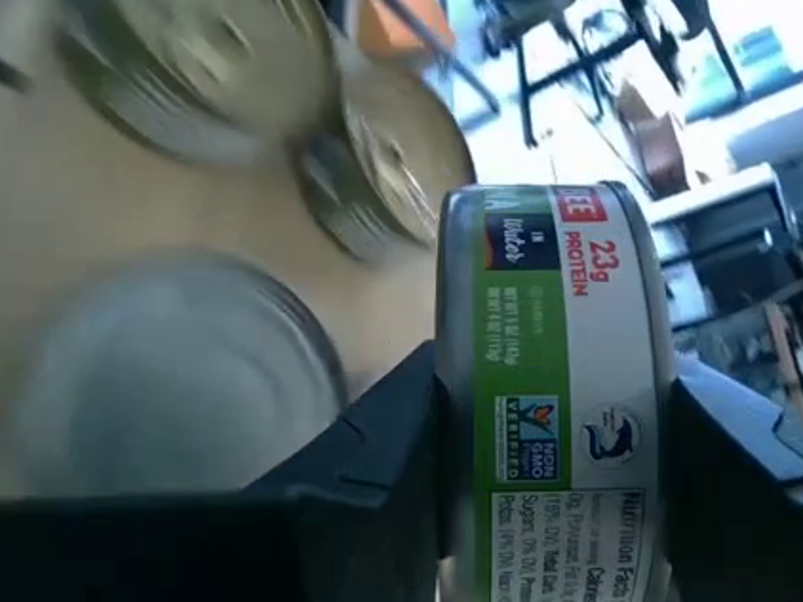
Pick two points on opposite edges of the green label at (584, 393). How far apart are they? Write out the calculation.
True span ≈ 2.4 cm
Edges: (476, 393), (657, 393)
Apparent span = 657 - 476 = 181 px
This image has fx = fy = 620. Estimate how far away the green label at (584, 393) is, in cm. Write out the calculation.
Depth = focal length × true span / apparent span = 620 × 2.4 / 181 = 8.2 cm
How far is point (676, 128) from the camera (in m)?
3.98
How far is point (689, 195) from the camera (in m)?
3.79
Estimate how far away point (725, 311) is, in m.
3.19
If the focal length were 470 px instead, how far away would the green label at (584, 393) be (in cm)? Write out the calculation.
Depth = focal length × true span / apparent span = 470 × 2.4 / 181 = 6.2 cm
